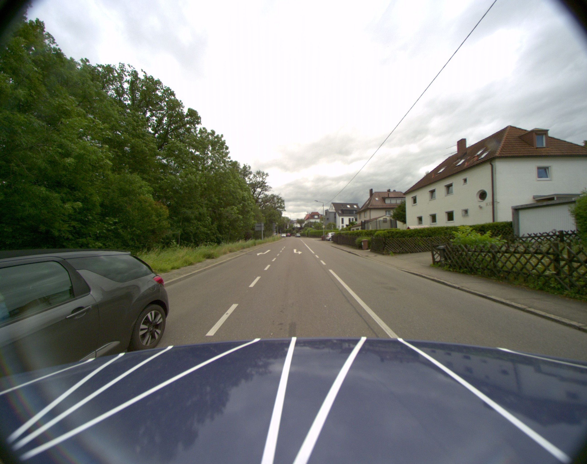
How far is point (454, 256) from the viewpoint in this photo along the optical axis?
26.2 ft

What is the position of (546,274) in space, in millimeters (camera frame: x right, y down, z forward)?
(5881, 933, 4810)

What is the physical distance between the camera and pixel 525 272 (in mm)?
5609

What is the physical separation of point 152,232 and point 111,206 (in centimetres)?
308

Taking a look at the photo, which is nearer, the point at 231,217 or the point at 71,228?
the point at 71,228

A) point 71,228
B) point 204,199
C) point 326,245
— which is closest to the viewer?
point 71,228

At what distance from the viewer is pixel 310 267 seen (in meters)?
10.0

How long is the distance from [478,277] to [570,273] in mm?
1981

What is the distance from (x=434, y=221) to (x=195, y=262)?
26185mm

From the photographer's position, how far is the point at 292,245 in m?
27.2

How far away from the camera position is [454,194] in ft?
67.7

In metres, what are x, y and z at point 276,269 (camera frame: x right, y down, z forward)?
(-0.84, 1.68, 9.75)

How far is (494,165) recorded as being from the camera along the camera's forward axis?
16451 mm

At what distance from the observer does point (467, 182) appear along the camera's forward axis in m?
19.2

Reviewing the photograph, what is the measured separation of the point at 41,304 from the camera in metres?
2.34

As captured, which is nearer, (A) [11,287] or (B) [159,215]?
(A) [11,287]

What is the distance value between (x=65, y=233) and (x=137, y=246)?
3.79m

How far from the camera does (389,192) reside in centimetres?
4827

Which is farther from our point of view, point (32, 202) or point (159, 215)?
point (159, 215)

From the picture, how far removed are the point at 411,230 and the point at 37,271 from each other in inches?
627

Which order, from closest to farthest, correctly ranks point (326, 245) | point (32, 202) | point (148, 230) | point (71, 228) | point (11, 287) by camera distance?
point (11, 287) → point (32, 202) → point (71, 228) → point (148, 230) → point (326, 245)

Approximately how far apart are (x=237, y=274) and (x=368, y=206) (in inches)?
1664

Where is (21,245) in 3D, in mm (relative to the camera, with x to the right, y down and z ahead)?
(-10740, 428, 8101)
